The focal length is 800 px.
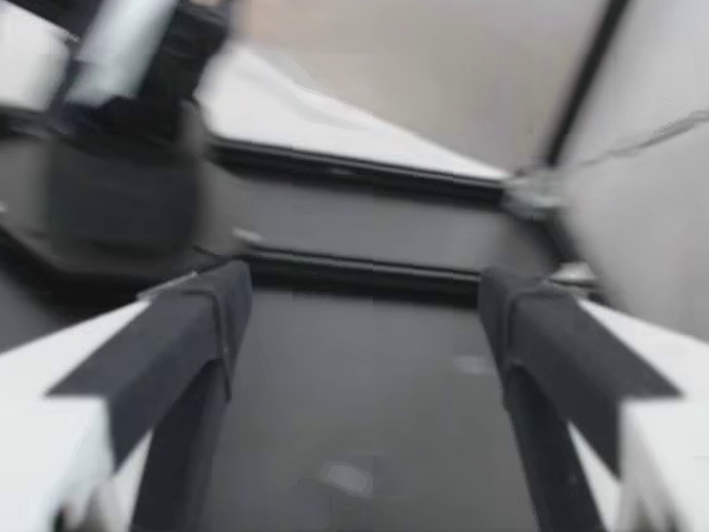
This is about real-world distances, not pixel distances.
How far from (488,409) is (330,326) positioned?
0.135 metres

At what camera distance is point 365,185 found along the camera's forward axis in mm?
804

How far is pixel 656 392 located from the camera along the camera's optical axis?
0.232 feet

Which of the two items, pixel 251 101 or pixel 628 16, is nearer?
pixel 628 16

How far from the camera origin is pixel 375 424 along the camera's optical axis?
549 millimetres

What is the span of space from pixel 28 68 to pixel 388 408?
19.92 inches

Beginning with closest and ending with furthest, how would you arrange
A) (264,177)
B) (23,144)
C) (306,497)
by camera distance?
(306,497)
(23,144)
(264,177)

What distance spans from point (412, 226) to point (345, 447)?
295mm

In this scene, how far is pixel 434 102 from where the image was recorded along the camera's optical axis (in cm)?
89.1

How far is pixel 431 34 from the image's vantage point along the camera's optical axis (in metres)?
0.856

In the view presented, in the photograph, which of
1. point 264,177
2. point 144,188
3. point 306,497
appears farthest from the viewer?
point 264,177

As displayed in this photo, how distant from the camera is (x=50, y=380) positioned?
7.3 centimetres

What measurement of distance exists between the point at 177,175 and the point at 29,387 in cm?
51.7

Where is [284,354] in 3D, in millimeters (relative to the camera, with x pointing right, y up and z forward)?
(-51, -64, 580)

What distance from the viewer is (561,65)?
82.7 centimetres

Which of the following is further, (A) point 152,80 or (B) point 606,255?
(B) point 606,255

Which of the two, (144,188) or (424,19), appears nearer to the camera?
(144,188)

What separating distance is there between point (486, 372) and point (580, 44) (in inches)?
14.75

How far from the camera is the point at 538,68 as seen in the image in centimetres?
83.7

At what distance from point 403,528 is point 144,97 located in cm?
32.0

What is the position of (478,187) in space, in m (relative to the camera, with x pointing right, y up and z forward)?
(0.130, 0.082, 0.841)

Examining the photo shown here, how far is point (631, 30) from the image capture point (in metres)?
0.751

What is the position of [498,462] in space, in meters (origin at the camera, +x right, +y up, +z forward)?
(0.100, -0.137, 0.551)
